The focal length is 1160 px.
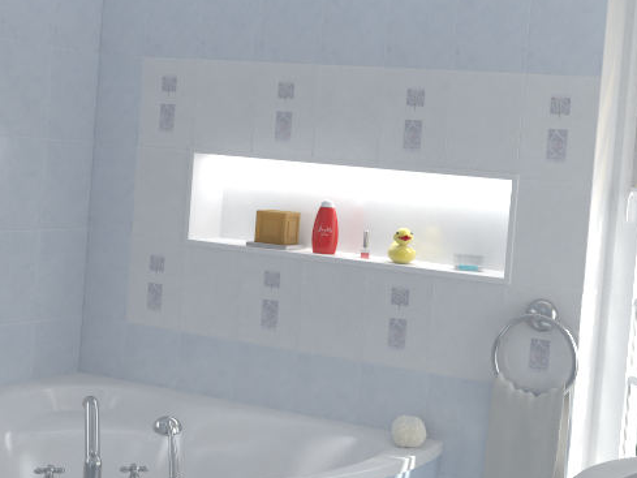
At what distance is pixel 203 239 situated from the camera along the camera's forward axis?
435 cm

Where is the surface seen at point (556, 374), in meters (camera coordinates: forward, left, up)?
(3.59, -0.75, -0.43)

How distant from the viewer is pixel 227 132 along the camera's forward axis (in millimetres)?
4197

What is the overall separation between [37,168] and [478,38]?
168cm

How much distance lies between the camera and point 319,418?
13.2 ft

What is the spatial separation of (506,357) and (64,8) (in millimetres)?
2047

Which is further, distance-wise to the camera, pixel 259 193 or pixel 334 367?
pixel 259 193

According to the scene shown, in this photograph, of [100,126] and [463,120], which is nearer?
[463,120]

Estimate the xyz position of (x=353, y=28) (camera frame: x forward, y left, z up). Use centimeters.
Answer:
(392, -12, 72)

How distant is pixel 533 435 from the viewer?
3.55m

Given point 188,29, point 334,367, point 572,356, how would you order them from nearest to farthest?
point 572,356, point 334,367, point 188,29

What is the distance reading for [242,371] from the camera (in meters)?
4.19

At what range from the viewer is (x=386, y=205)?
13.4 feet

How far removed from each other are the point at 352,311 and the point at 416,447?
53 centimetres

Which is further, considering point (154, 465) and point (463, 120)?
point (154, 465)

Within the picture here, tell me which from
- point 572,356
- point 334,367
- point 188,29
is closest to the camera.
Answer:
point 572,356

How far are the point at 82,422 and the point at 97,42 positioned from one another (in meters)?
1.42

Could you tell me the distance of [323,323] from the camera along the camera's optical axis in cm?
402

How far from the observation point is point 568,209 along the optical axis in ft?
11.7

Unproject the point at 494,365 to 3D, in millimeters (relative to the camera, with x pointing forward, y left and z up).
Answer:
(3645, -558, -402)

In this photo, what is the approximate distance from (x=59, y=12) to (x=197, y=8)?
50 centimetres

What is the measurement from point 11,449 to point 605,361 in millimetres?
1965

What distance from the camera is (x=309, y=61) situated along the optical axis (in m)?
4.02
